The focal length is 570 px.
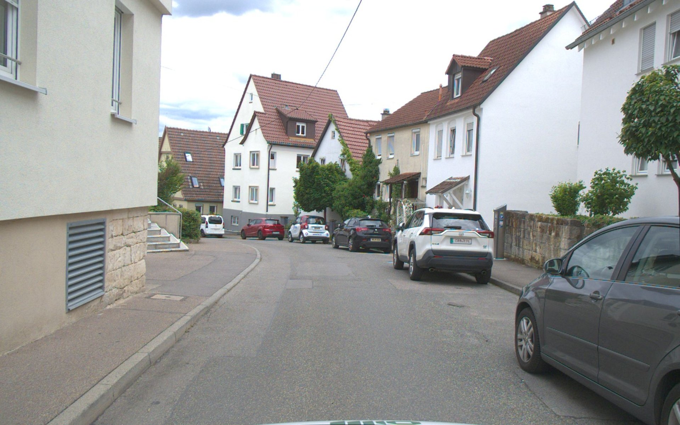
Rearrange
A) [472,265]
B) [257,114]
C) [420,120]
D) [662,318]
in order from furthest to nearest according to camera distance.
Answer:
[257,114], [420,120], [472,265], [662,318]

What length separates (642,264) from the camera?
13.9ft

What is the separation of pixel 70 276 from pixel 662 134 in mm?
10079

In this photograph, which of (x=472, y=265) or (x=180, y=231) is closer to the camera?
(x=472, y=265)

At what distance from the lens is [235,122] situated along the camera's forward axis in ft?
173

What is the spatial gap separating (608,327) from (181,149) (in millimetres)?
57366

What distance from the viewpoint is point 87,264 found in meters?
6.93

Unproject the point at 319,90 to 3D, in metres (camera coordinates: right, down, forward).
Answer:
(-2.56, -11.02, 55.52)

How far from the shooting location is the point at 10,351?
16.7 ft

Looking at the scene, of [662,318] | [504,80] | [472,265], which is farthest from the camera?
[504,80]

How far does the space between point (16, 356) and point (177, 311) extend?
2760 millimetres

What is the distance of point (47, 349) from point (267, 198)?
1662 inches

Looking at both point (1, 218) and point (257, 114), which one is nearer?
point (1, 218)

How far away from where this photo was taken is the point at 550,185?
23.8m

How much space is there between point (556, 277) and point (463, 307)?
429 centimetres

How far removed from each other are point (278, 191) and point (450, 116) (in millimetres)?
24443

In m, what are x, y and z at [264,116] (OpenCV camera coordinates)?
(-6.88, -7.52, 48.71)

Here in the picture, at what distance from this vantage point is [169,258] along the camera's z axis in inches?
612

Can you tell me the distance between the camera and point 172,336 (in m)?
6.29

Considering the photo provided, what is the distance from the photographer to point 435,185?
1112 inches

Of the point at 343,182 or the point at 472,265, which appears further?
the point at 343,182

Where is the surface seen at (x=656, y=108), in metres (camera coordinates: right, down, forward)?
(5.84, -1.81, 10.73)

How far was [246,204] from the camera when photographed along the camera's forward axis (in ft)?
163
